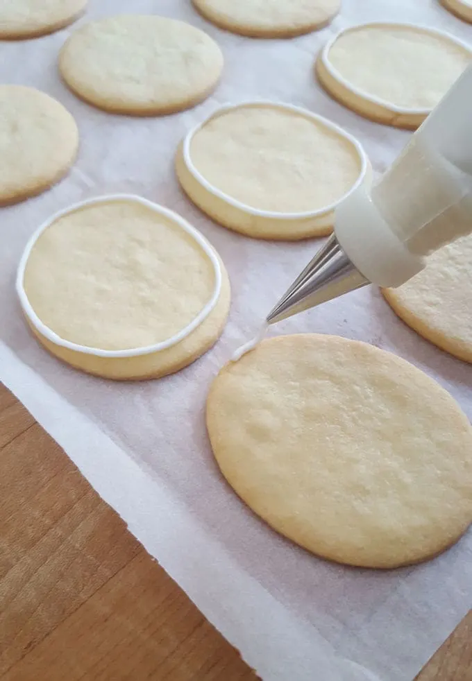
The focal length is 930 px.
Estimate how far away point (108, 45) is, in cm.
38.8
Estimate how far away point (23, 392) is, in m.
0.288
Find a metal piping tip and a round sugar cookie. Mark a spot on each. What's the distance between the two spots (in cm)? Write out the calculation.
Metal piping tip: pixel (319, 282), depth ≈ 23.4 cm
Round sugar cookie: pixel (123, 288), depth ≈ 31.6 cm
Gap in the image plane ≈ 6.0 cm
Depth gap = 31.6 - 23.4 = 8.2 cm
Total distance = √(gap in the image plane² + depth gap²) = √(6.0² + 8.2²) = 10.2 cm
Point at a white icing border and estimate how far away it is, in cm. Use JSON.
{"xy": [128, 351], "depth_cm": 29.7}
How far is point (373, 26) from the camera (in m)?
0.417
